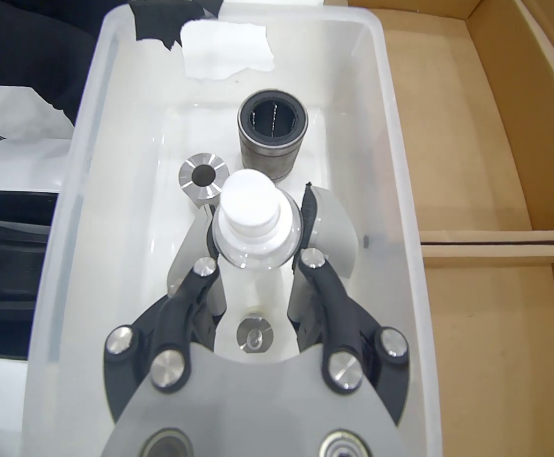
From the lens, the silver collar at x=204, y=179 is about 0.18m away.
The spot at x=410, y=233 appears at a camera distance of 0.13m.
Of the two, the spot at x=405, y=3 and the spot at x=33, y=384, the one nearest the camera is the spot at x=33, y=384.
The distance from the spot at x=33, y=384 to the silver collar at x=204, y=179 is 0.15m.
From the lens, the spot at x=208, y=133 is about 0.23m away.
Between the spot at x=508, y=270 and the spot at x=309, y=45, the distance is 0.28m.
